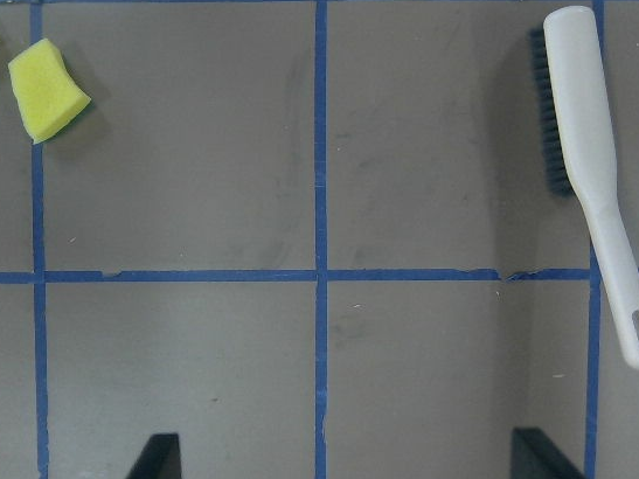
Please tell me the depth of point (254, 347) as seen from the camera. (Unit: centimetres)
47.2cm.
Kindly provide the distance between point (339, 476) and point (451, 187). (Unit: centimetres)
27.3cm.
From the camera, how far is point (558, 230), in centimetres?
47.3cm.
Tell me how far into the scene point (451, 187) sits, measured from the camera. (Unit: centimetres)
46.9cm.
